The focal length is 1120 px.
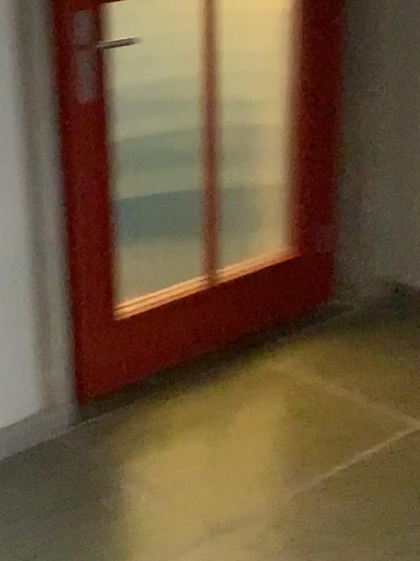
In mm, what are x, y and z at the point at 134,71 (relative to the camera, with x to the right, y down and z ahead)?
(-200, -553, 2969)

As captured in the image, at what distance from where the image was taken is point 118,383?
317 cm

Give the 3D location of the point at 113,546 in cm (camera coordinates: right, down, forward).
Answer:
(-21, 59, 248)

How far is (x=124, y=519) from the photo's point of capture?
2584 millimetres

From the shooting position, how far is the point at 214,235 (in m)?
3.36

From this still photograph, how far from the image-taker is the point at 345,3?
3.48 metres

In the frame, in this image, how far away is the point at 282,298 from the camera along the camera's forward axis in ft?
11.8

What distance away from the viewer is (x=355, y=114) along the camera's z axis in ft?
11.8

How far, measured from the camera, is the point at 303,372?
3320mm

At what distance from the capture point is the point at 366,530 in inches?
100

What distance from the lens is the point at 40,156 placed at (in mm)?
2716
